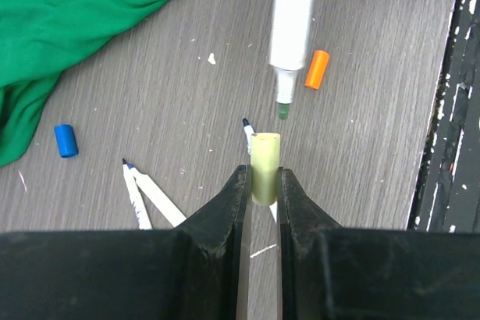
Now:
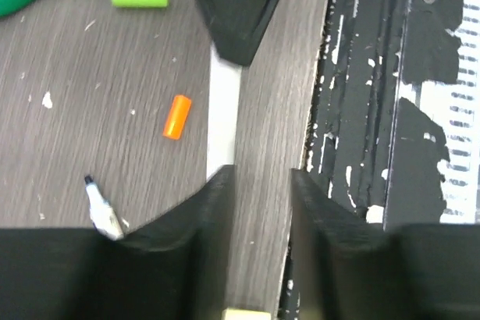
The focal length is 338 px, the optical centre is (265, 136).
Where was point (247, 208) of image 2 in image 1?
[378, 151]
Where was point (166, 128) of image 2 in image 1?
[308, 79]
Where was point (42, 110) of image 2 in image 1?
[208, 66]
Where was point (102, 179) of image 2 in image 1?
[255, 122]
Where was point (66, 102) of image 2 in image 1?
[226, 59]
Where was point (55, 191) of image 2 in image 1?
[219, 131]
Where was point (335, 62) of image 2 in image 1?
[472, 12]
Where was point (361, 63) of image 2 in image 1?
out of view
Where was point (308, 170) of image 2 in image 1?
[439, 118]
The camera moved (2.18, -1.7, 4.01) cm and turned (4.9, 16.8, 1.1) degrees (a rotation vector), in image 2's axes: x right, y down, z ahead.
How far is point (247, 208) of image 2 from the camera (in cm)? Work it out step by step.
In image 1: (378, 151)
Lens distortion: small
Corrected for the turn = (378, 151) rotated by (-4.9, -16.8, -1.1) degrees = (276, 178)
Parallax in y = 178 − 208 = -30 px
Pixels from centre = 178 − 136 = 42 px
Depth = (focal length × move down − pixels from centre × move ahead) / parallax = (338 × (-1.7) − 42 × 4.01) / (-30) = (-574.6 − 168.42) / (-30) = -743.02 / (-30) = 24.8 cm
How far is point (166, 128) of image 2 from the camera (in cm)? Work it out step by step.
In image 1: (308, 79)
Lens distortion: small
Corrected for the turn = (308, 79) rotated by (-4.9, -16.8, -1.1) degrees = (207, 108)
Parallax in x = 207 − 166 = 41 px
Pixels from centre = 207 − 265 = -58 px
Depth = (focal length × move right − pixels from centre × move ahead) / parallax = (338 × 2.18 − (-58) × 4.01) / 41 = (736.84 − (-232.58)) / 41 = 969.42 / 41 = 23.6 cm
